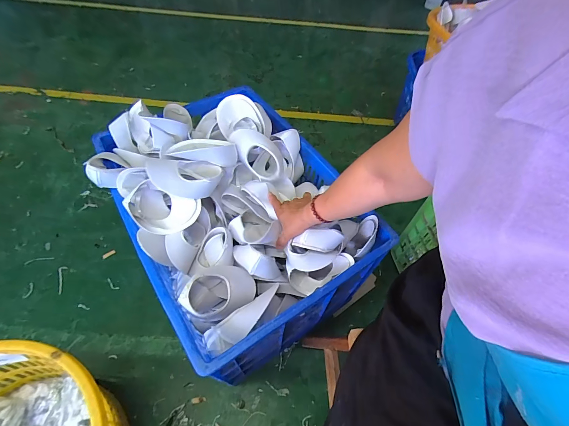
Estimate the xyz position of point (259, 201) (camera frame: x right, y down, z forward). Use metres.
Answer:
(-0.058, -0.027, 0.671)

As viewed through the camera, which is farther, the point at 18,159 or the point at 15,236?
the point at 18,159

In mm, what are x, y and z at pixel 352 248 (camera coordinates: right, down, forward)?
(168, 87, 711)

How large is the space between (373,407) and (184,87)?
1.608 m

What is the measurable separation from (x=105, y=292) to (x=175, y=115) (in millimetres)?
599

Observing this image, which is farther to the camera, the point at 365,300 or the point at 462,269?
the point at 365,300

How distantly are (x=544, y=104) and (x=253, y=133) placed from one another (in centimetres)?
59.8

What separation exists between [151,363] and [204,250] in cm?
43.1

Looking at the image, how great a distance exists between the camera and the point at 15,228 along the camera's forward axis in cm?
101.0

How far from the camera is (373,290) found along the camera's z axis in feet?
3.160

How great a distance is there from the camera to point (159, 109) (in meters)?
1.431

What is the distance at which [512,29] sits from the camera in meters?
0.150

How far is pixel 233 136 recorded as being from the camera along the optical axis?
2.255 feet

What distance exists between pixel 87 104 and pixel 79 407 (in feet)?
4.454

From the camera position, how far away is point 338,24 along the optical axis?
2070 millimetres

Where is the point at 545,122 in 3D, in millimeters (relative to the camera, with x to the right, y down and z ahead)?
(122, -42, 134)

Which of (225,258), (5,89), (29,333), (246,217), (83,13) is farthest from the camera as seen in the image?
(83,13)

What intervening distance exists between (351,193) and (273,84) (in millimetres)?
1387

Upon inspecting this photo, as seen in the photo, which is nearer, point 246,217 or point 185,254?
point 185,254

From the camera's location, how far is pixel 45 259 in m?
0.956

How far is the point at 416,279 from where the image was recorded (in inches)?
14.07

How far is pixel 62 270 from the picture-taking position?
36.75 inches

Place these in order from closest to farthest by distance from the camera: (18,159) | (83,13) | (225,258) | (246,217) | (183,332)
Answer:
1. (183,332)
2. (225,258)
3. (246,217)
4. (18,159)
5. (83,13)
